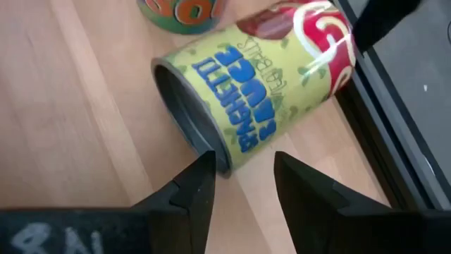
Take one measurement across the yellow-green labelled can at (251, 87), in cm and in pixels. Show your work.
True size ~ 9.7 cm
Endpoints: (178, 123), (353, 40)
Size in the image = sqrt((353 - 178)**2 + (123 - 40)**2) = 194 px
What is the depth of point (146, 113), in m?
0.13
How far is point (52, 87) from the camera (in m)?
0.12
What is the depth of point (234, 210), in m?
0.13
